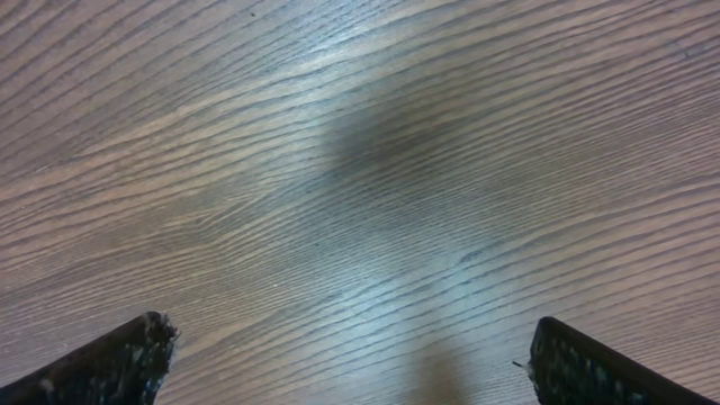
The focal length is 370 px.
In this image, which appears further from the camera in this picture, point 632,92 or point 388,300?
point 388,300

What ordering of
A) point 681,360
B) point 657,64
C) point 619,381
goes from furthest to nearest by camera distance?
1. point 681,360
2. point 657,64
3. point 619,381

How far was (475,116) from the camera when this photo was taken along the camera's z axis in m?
0.23

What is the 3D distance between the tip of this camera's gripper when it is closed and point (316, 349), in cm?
22.3

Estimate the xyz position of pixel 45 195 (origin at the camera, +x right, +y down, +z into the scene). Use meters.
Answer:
(-0.226, -0.004, 0.263)

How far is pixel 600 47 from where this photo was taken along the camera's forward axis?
21.5 centimetres

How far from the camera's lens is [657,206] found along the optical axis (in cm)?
24.6

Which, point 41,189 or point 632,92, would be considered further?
point 41,189

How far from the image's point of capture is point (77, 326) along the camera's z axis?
11.86 inches

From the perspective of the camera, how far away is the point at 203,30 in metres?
0.22

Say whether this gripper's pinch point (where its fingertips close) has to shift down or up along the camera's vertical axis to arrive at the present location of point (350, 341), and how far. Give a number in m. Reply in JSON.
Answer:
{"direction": "down", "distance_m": 0.078}

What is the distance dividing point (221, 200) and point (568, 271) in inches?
10.10

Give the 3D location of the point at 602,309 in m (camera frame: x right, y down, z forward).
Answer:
(0.187, 0.083, 0.275)

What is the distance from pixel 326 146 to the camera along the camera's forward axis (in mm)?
242

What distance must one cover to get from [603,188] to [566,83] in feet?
0.25

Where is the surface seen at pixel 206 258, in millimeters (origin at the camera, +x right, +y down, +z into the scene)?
(-113, 43, 274)

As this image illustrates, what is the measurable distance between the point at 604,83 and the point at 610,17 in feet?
0.12

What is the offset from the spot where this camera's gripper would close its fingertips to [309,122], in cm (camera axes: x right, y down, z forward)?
(-3.0, -8.6, 14.3)

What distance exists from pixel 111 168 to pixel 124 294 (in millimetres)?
104

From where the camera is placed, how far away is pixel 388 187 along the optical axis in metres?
0.25

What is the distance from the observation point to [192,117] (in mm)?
240

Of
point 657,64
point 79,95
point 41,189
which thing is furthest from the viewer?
point 41,189

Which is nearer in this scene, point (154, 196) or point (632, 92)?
point (632, 92)

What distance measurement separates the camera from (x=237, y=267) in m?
0.28

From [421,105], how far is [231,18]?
5.01 inches

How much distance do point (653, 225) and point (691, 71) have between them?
0.10 metres

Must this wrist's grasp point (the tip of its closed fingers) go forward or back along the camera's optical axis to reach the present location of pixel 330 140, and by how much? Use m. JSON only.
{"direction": "forward", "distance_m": 0.146}
